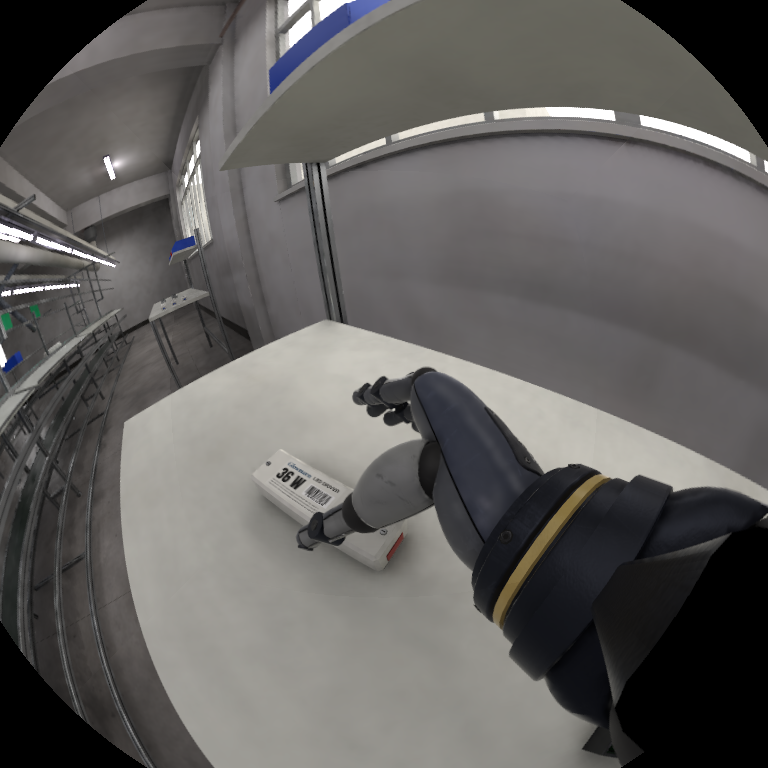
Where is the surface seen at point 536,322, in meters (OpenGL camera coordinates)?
(0.485, 0.195, -0.756)

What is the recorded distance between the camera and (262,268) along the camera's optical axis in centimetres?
201.6

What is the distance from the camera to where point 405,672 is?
106 mm

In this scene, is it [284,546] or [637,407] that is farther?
[637,407]

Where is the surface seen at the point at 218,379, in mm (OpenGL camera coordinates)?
(-332, 9, -476)

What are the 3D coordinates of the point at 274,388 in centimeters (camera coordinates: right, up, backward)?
(-18.0, -0.7, -42.3)

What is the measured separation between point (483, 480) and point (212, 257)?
14.692ft

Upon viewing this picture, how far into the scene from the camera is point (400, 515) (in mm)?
100

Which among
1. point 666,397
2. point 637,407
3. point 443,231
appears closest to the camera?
point 666,397

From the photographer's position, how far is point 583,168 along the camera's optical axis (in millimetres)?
411

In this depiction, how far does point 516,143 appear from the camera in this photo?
49.3 cm

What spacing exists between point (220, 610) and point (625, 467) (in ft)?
1.384

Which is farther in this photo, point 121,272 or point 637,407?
point 121,272

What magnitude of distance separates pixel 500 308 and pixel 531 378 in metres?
0.267

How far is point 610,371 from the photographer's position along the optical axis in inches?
24.66

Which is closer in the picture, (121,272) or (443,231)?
(443,231)

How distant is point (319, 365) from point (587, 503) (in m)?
0.459

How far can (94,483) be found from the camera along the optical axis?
1135 millimetres

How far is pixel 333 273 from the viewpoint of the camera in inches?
24.33

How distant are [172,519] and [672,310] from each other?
1078mm

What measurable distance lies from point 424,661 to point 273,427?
31.4 cm

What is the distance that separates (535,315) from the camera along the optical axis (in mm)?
748

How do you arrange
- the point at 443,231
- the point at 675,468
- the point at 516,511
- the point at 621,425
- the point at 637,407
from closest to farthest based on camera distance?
1. the point at 516,511
2. the point at 675,468
3. the point at 621,425
4. the point at 637,407
5. the point at 443,231
